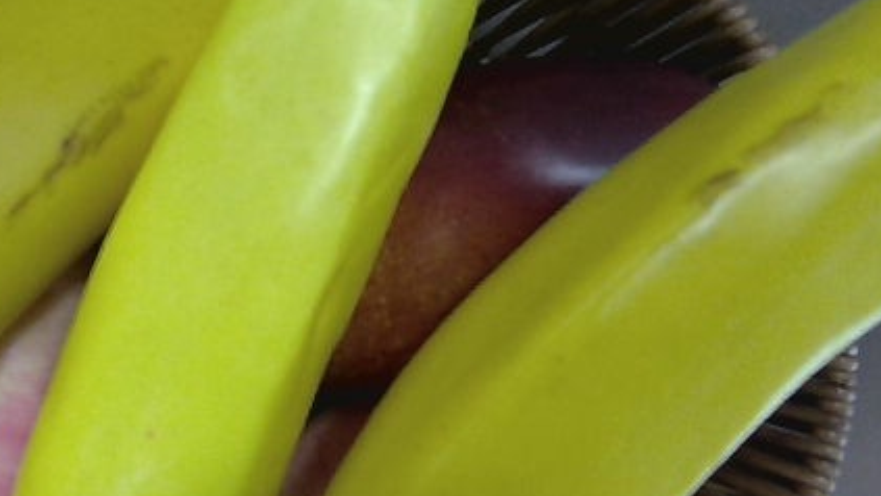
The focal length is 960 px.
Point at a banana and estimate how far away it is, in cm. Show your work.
Pixel: (642, 332)
Edges: (516, 250), (734, 447)
Size in the image = √((734 - 516)² + (447 - 250)²) = 294 px
Real size ≈ 3.2 cm
Depth = focal length × real size / size in the image = 960 × 3.2 / 294 = 10.4 cm
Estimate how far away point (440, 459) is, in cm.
10.6
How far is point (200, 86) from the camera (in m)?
0.142
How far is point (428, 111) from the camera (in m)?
0.150
